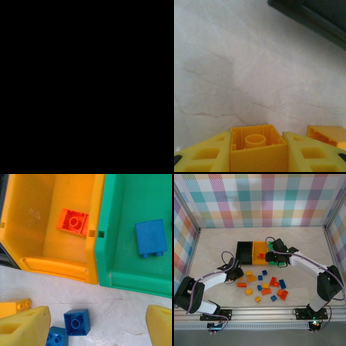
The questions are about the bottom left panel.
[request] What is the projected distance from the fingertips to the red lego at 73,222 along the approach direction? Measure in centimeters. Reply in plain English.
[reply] The approach-axis offset between the TCP and the red lego at 73,222 is 14.7 centimeters.
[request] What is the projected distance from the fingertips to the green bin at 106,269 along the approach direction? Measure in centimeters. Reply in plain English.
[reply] The approach-axis offset between the TCP and the green bin at 106,269 is 6.9 centimeters.
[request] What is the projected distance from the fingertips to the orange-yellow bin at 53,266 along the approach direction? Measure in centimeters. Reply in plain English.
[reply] The approach-axis offset between the TCP and the orange-yellow bin at 53,266 is 10.0 centimeters.
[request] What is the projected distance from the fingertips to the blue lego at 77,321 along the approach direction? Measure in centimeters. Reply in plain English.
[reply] The approach-axis offset between the TCP and the blue lego at 77,321 is 7.8 centimeters.
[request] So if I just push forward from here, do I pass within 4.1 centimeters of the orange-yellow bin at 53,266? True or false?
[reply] false
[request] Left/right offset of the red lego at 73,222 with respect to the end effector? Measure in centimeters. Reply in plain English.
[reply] With respect to the gripper tips, the lateral displacement of the red lego at 73,222 is 3.5 centimeters to the left.
